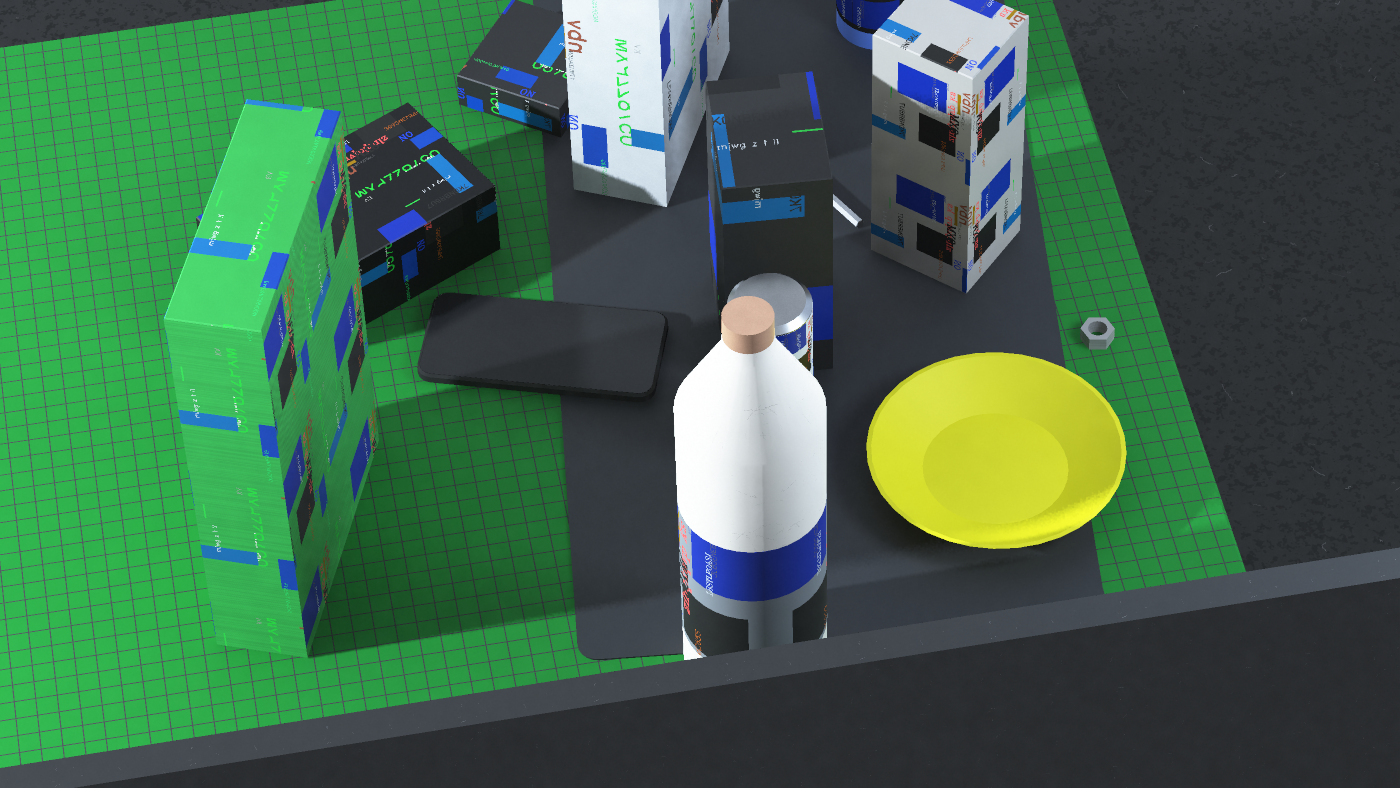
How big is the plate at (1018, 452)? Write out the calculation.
Physical span ~ 16.3 cm
Edge pixels: (868, 437), (1124, 463)
Span in the image = sqrt((1124 - 868)**2 + (463 - 437)**2) = 257 px
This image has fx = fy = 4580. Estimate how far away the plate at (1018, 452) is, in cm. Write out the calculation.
Distance = focal length * physical span / span in the image = 4580 * 16.3 / 257 = 290.5 cm
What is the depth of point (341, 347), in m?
2.792
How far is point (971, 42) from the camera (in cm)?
287.6
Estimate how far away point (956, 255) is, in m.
2.982
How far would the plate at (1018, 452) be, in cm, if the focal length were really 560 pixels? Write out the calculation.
Distance = focal length * physical span / span in the image = 560 * 16.3 / 257 = 35.5 cm
